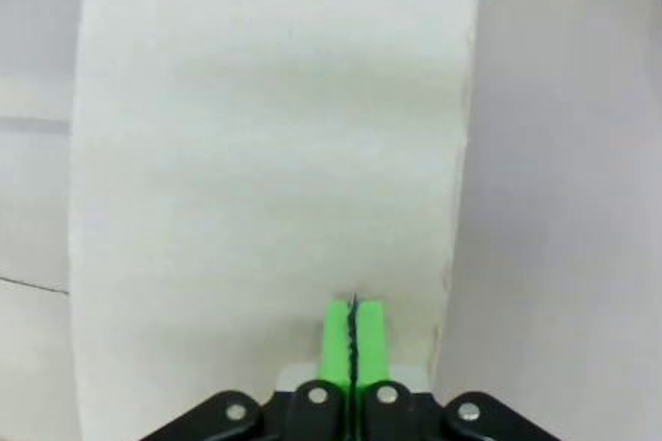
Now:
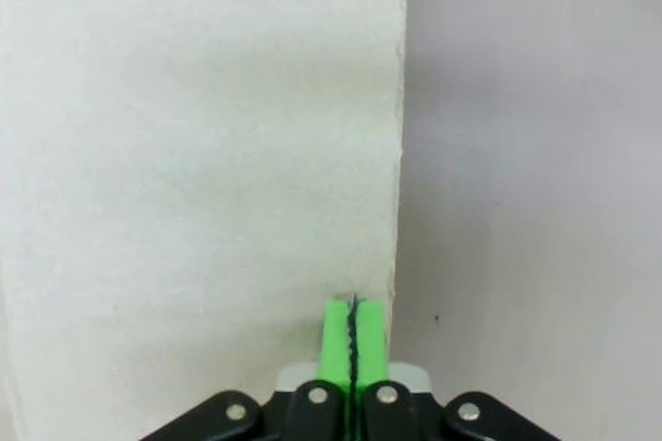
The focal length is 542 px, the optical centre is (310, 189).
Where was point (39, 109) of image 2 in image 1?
[142, 76]
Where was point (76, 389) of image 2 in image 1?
[151, 326]
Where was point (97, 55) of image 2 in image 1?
[199, 35]
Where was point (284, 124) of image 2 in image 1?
[354, 101]
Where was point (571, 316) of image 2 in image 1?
[560, 293]
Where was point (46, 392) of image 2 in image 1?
[121, 330]
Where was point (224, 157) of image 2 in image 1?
[304, 124]
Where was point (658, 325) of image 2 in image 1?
[636, 305]
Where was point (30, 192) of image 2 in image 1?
[127, 148]
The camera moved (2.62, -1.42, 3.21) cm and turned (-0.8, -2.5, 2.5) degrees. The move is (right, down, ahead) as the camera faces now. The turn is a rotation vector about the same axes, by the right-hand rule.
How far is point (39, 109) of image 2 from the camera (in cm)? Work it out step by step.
In image 1: (142, 76)
Lens distortion: too large to triangulate
Estimated depth: about 13.5 cm
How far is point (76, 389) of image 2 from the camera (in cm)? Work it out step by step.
In image 1: (151, 326)
Lens distortion: too large to triangulate
Estimated depth: about 14.5 cm
